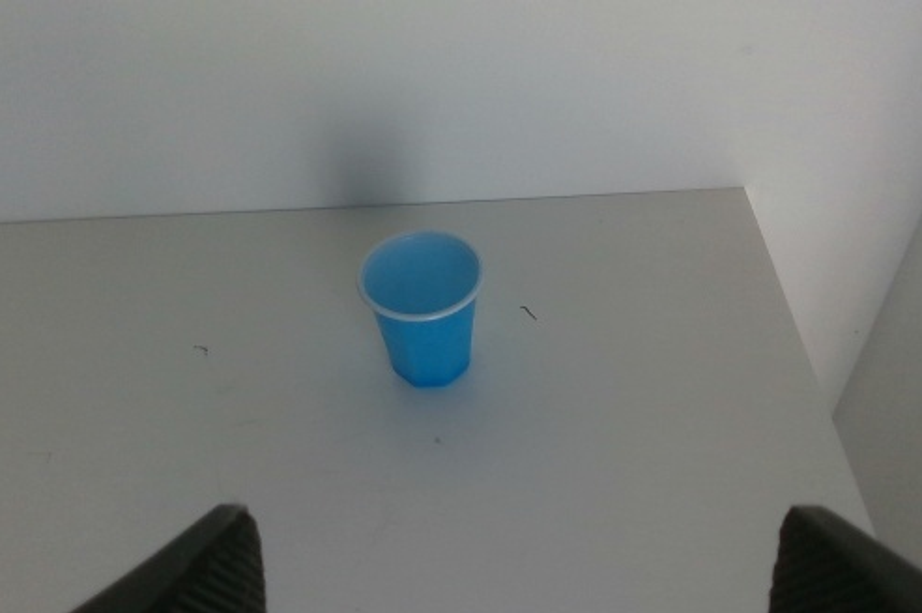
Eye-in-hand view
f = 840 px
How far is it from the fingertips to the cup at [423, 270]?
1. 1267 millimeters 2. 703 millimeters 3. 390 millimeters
3. 390 millimeters
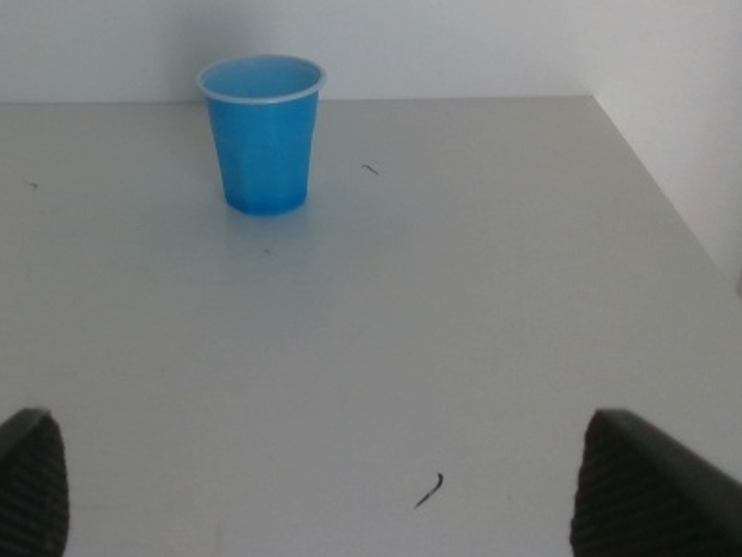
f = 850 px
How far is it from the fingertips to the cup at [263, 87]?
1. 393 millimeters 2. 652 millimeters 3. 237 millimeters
1. 393 millimeters
